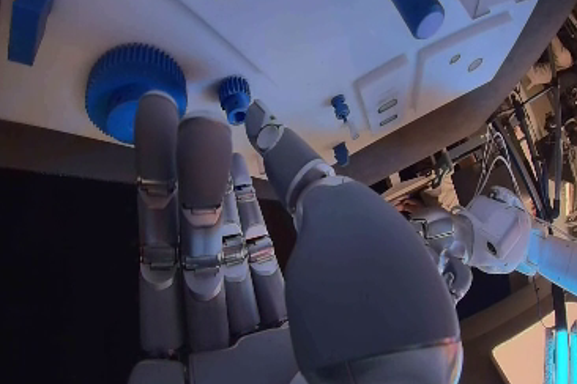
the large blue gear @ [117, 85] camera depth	7.7 cm.
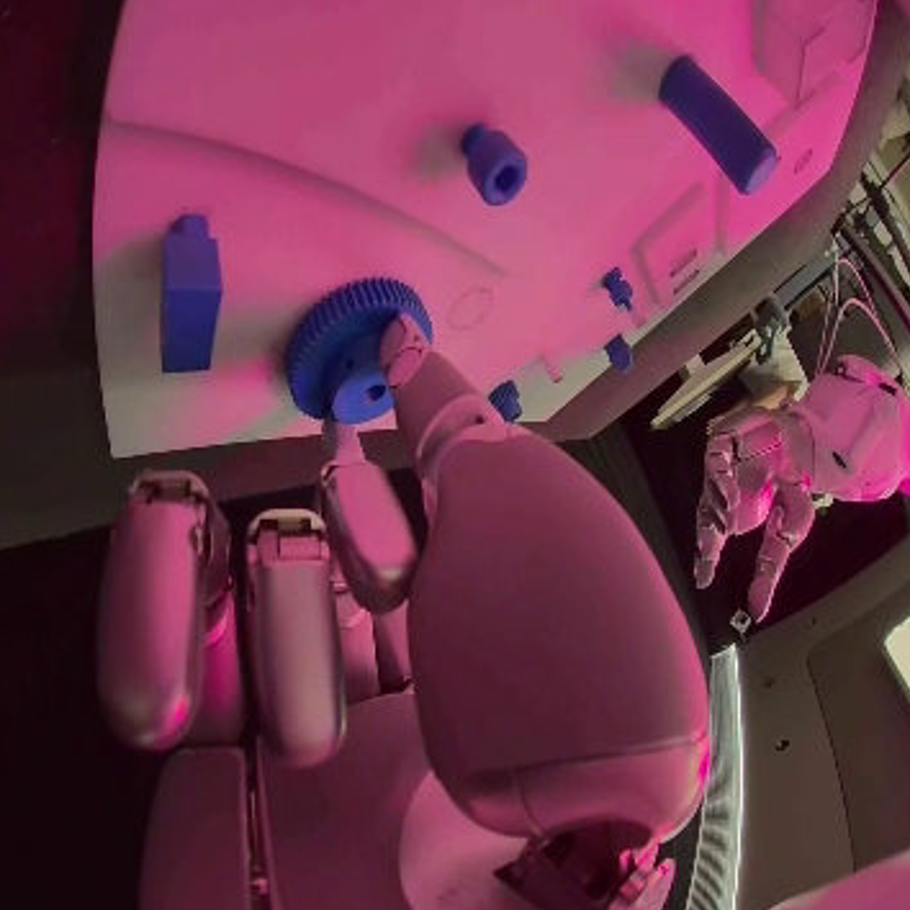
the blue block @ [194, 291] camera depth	5.5 cm.
